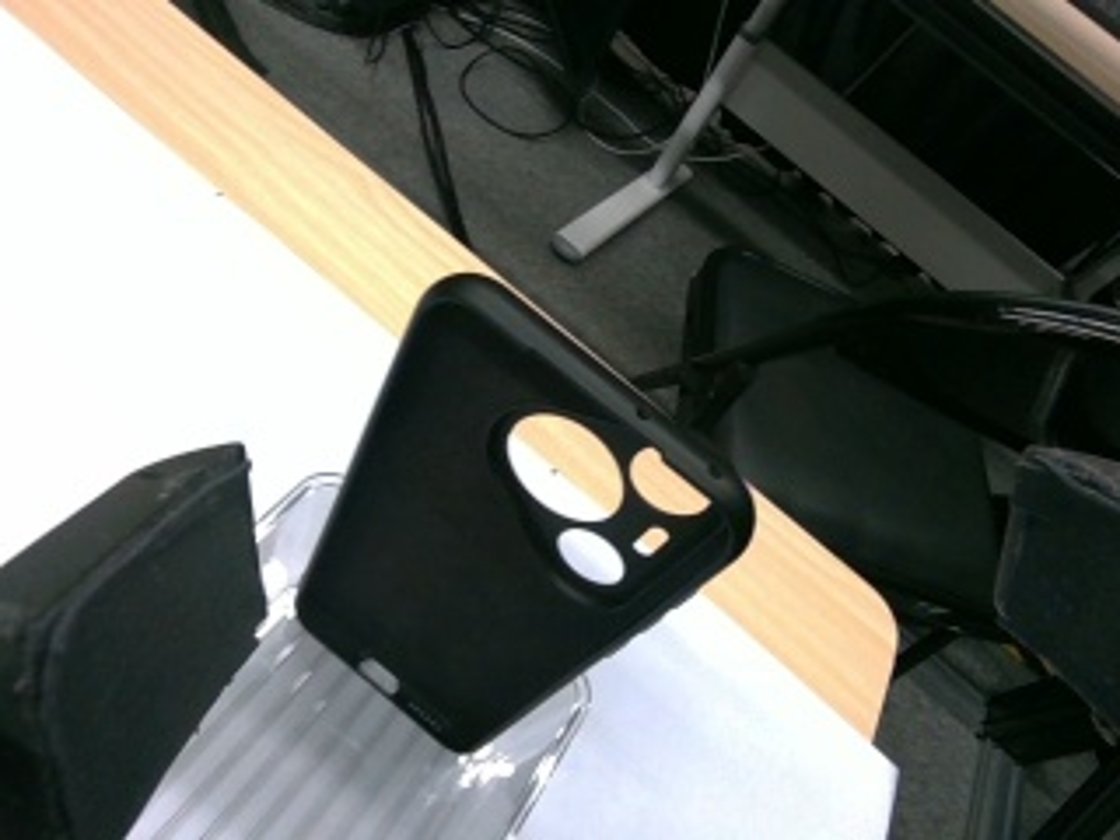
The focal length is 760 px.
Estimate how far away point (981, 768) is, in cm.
123.1
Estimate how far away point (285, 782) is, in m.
0.234
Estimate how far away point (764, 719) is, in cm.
32.1
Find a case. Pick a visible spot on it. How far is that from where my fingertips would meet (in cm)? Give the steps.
Where the fingertips would meet: pixel (618, 476), depth ≈ 11.2 cm
Case: pixel (474, 586), depth ≈ 19.7 cm
Forward = object depth − fingertip depth = 19.7 − 11.2 = 8.5 cm
Right of the fingertips ≈ -3.0 cm
Down from the fingertips ≈ 3.5 cm
Straight-line distance = √(forward² + right² + down²) = √(8.5² + (-3.0)² + 3.5²) = 9.7 cm
